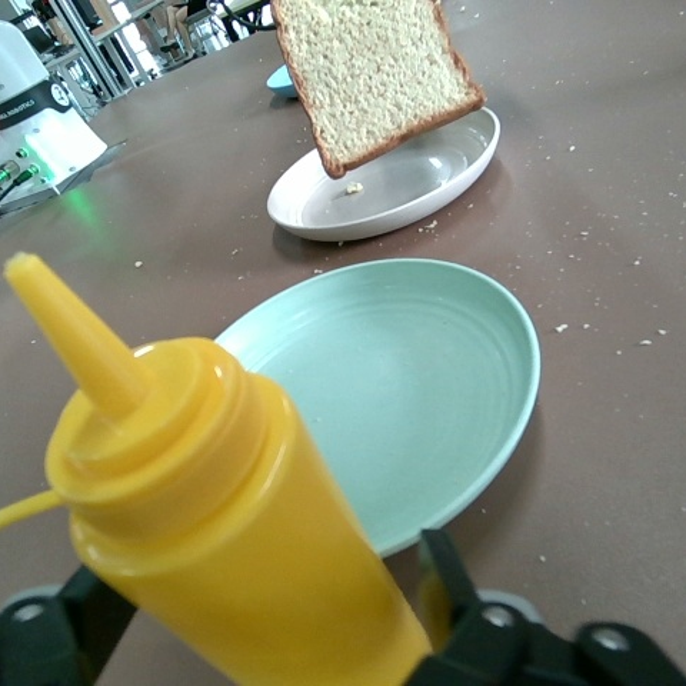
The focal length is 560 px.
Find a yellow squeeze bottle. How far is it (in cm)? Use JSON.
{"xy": [210, 513], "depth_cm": 8.7}
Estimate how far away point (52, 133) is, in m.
0.937
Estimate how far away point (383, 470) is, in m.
0.249
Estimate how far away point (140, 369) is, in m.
0.092
